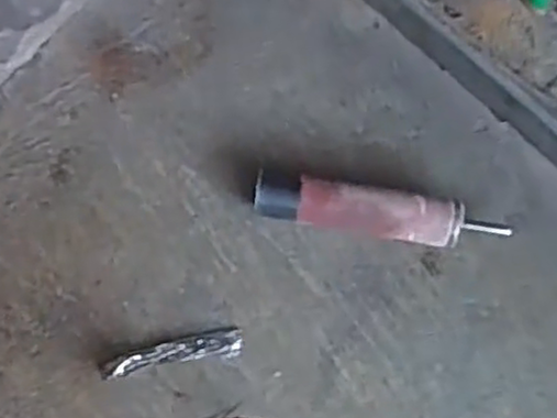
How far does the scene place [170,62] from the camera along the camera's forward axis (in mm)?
567

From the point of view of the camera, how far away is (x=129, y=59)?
22.25 inches

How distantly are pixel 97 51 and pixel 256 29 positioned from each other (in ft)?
0.379

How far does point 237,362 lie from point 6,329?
0.508 feet

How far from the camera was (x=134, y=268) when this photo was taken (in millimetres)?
521

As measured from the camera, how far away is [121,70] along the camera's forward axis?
564 millimetres

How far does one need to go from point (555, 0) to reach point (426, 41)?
0.294ft

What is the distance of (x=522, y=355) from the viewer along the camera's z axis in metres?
0.521

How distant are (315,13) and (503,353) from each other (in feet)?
0.901

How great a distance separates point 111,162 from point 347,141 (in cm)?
16.6

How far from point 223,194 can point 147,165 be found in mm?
57

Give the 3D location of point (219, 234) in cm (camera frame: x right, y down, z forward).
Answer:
(-4.1, 1.8, 53.0)

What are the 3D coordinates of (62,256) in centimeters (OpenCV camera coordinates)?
(-14.6, 3.3, 52.1)

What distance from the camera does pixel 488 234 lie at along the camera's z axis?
1.764ft

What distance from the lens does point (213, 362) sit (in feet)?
1.664

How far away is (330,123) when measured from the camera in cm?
56.0

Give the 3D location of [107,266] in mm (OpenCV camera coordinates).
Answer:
(-115, 39, 521)

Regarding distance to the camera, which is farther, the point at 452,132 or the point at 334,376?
the point at 452,132

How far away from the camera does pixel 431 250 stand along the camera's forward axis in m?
0.536
